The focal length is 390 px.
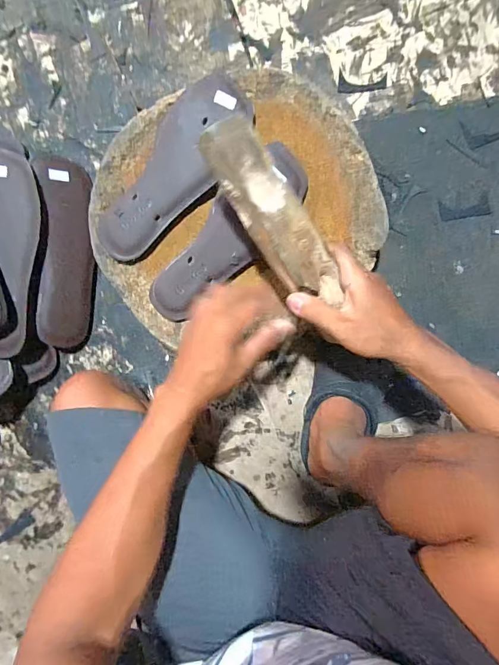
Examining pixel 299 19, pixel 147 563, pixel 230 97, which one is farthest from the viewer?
pixel 299 19

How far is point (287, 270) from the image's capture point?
1.254ft

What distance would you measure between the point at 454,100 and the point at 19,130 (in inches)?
24.03

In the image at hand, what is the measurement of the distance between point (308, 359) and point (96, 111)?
469mm

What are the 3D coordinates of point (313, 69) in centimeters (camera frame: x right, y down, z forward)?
(8.9, -36.4, 53.4)

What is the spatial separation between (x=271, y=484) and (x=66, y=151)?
582 mm

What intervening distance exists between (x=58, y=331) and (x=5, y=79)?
0.367m

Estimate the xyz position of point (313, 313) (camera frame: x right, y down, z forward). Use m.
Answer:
(0.066, -0.019, 0.393)

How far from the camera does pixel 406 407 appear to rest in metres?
0.584

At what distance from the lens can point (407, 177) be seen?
54.6cm

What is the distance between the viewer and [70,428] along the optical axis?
0.451 m

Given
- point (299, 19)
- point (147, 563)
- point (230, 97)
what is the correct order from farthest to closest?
point (299, 19) > point (230, 97) > point (147, 563)

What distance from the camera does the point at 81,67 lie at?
54.0cm

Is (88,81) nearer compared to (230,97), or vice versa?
(230,97)

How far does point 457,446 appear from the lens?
282 mm

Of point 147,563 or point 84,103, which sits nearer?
point 147,563

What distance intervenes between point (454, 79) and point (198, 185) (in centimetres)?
38.1

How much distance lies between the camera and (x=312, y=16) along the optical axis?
20.94 inches

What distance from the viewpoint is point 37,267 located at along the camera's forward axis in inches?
20.23

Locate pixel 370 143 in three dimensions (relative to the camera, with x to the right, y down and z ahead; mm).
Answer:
(170, -266, 545)

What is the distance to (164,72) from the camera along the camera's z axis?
21.67 inches

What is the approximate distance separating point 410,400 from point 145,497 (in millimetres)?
414
